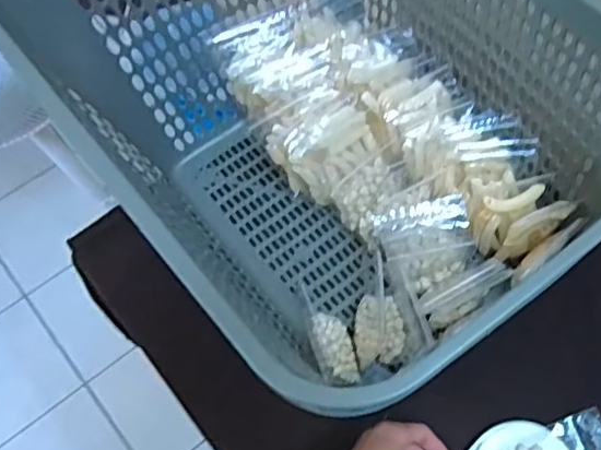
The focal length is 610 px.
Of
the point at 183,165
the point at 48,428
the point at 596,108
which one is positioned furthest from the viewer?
the point at 48,428

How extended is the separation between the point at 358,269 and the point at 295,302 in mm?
90

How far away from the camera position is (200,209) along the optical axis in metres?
0.863

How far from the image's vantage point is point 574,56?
57.3 centimetres

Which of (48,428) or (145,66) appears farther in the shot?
(48,428)

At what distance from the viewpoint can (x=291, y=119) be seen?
0.787 meters

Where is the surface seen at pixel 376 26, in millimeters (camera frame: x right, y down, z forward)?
(110, -269, 845)

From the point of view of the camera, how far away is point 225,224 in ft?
2.809

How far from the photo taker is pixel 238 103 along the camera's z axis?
2.887 ft

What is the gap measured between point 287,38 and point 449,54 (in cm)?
21.8

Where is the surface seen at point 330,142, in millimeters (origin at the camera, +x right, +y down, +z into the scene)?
(43, -100, 767)

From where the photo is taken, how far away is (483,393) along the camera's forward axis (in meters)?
0.700

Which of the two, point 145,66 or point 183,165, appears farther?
point 183,165

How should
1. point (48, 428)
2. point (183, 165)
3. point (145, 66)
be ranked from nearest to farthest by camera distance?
point (145, 66)
point (183, 165)
point (48, 428)

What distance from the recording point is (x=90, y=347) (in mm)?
1703

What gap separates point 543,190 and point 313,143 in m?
0.283

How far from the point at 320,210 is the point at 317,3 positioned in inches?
10.93

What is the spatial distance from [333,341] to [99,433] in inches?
43.86

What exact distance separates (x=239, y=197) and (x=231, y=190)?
0.017m

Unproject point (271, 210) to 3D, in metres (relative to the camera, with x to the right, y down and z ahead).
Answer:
(-0.031, -0.018, 0.854)

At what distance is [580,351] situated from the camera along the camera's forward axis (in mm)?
703

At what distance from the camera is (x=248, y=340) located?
435 mm
